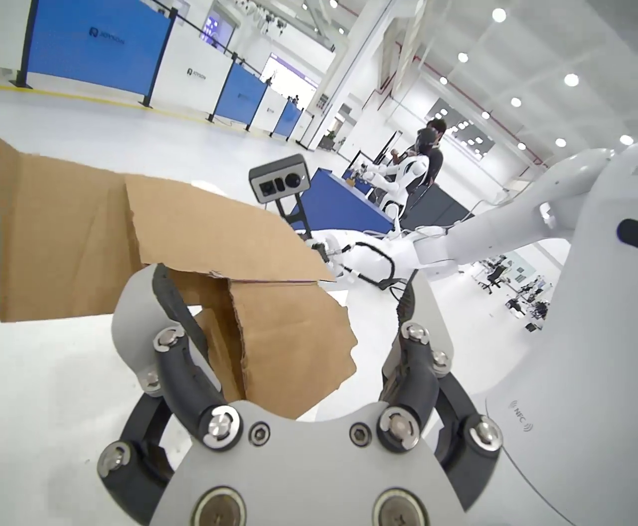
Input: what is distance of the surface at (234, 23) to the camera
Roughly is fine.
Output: 4.9 m
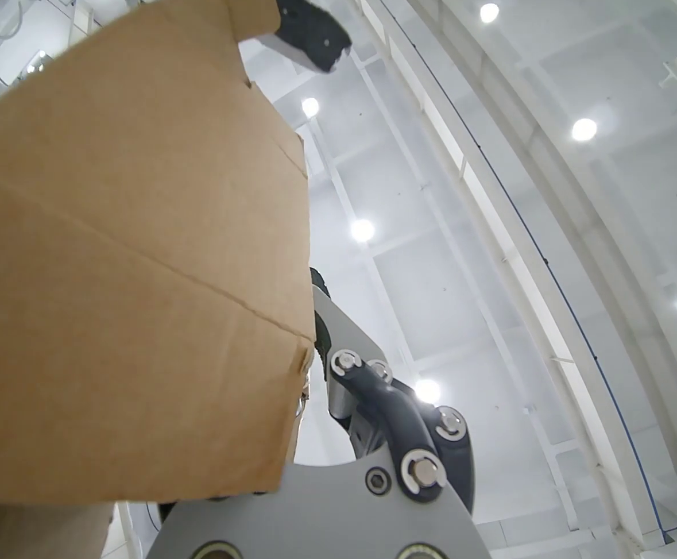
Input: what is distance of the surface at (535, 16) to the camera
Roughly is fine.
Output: 3.8 m
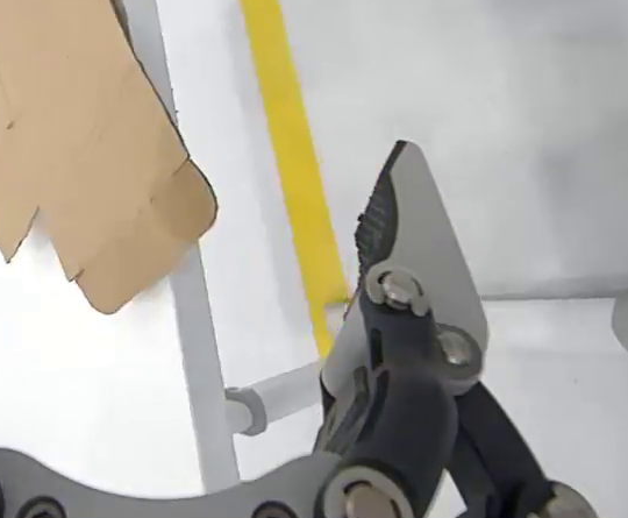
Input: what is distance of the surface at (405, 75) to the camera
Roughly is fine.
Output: 0.9 m
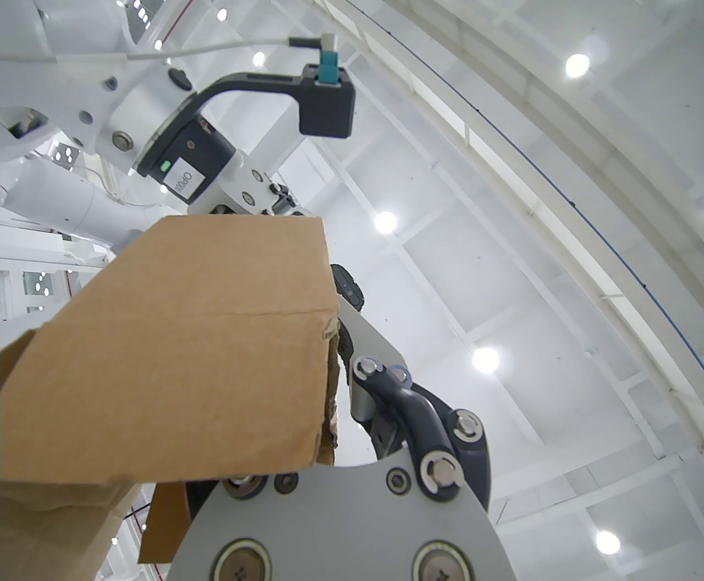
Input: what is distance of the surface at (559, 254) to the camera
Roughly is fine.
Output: 3.9 m
